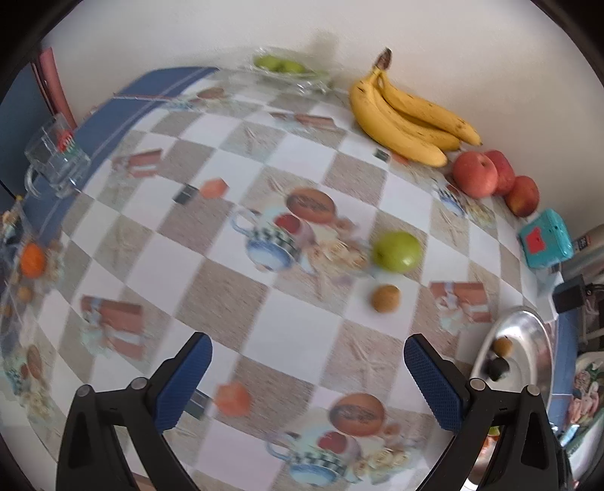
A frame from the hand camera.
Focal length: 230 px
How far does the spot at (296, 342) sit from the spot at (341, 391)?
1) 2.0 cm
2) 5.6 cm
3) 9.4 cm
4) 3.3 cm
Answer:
2
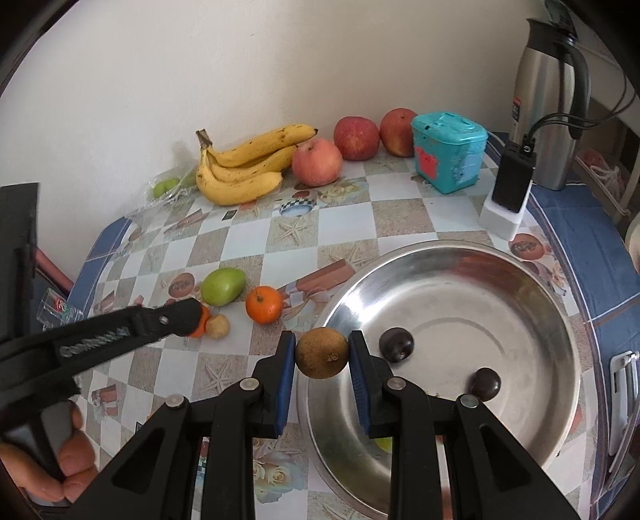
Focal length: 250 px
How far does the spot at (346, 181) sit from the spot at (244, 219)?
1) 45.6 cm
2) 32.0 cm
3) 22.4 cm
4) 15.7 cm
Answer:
4
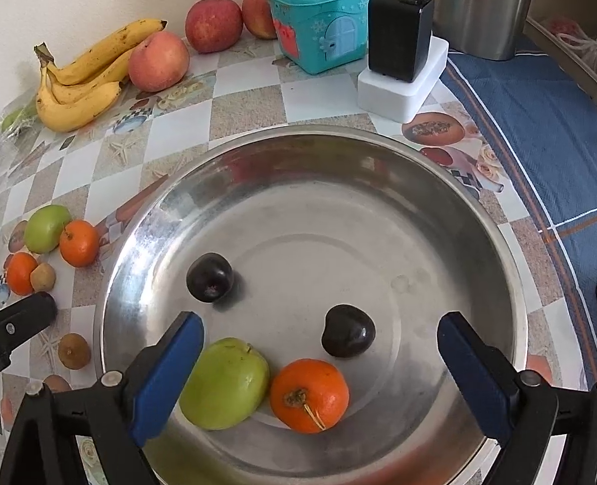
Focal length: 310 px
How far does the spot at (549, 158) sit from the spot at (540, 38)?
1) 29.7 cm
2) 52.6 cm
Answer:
1
